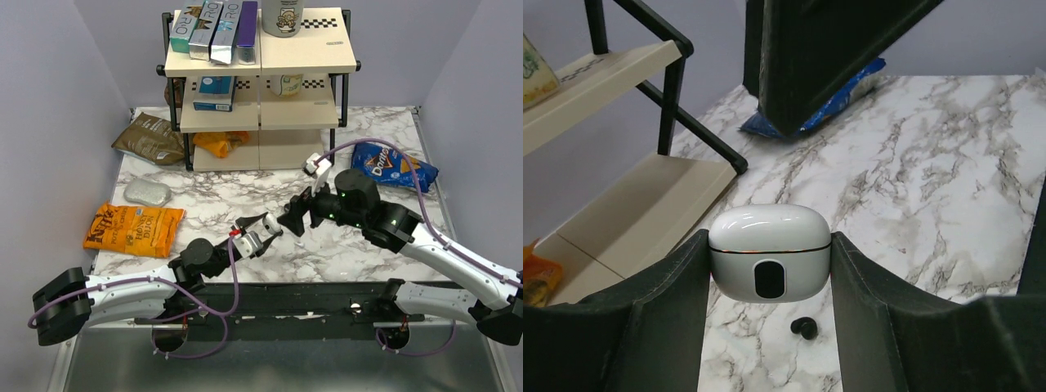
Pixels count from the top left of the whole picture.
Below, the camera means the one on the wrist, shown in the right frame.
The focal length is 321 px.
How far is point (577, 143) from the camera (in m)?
0.606
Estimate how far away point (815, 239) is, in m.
0.130
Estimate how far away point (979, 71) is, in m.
0.608
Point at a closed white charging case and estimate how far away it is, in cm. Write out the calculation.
Pixel: (769, 261)
Opposite edges: (712, 253), (829, 253)
Size in pixels = 829 - 712 = 117 px
Actual size: about 4.9 cm
Distance = focal length * actual size / size in pixels = 321 * 4.9 / 117 = 13.4 cm
